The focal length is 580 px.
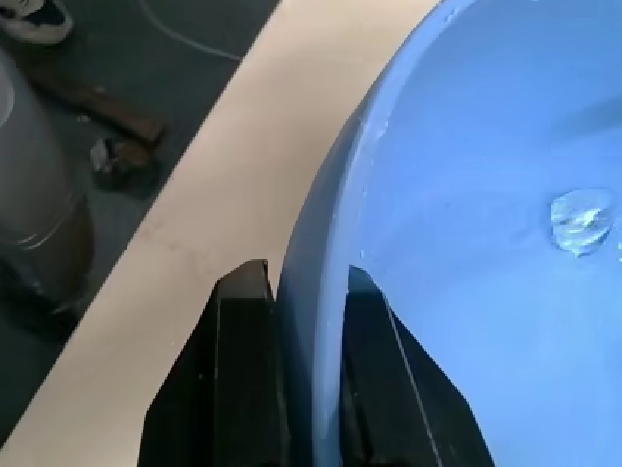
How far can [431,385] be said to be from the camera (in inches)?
2.60

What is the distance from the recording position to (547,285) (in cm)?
14.8

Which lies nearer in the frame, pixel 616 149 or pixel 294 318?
pixel 294 318

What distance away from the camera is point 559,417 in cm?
14.3

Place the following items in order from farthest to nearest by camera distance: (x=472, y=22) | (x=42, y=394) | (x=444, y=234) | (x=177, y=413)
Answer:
(x=42, y=394), (x=444, y=234), (x=472, y=22), (x=177, y=413)

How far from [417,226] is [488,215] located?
0.065 ft

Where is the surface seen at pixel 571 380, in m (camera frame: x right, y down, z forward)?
(0.063, 0.036, 0.147)

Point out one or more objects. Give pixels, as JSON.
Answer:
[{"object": "small clear drop", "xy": [577, 218]}]

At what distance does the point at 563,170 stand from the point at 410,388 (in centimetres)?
9.9

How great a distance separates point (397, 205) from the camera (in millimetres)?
130

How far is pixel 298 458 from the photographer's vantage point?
66mm

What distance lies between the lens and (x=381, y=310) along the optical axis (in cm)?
7.3

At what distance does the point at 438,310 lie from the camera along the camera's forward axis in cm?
13.5

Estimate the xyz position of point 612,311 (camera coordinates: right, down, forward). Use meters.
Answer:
(0.076, 0.020, 0.154)

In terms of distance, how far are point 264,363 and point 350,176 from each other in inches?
0.93

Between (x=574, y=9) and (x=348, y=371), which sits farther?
(x=574, y=9)

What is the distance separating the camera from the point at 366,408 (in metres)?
0.06
